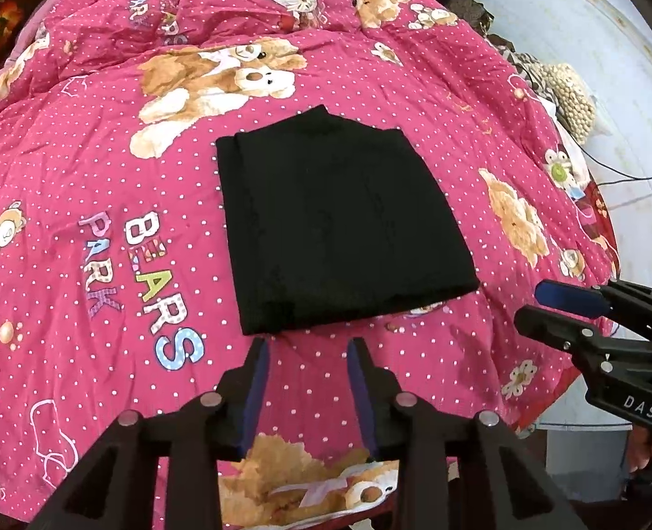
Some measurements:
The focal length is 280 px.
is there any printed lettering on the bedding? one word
yes
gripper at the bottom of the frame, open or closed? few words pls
open, jaws apart
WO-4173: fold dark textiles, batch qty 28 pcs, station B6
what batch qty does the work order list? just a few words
28 pcs
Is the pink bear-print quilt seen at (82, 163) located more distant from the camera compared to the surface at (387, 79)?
no
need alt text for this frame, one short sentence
A folded black cloth lies on a pink bear-print bedspread in front of black gripper jaws.
